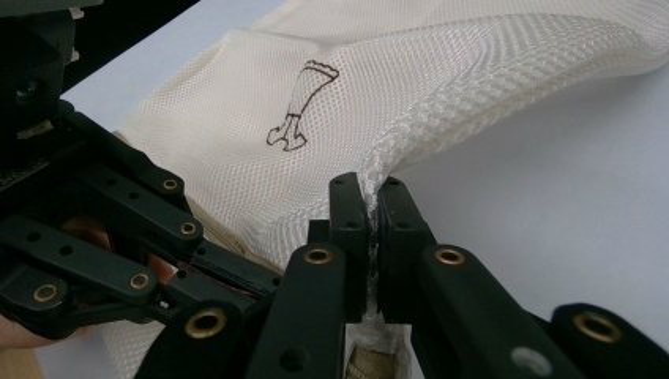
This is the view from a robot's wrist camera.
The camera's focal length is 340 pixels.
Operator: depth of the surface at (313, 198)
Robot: 22.1 cm
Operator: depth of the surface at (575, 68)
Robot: 14.6 cm
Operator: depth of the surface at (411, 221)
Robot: 8.5 cm
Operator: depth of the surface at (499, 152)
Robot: 20.3 cm
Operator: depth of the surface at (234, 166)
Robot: 25.0 cm
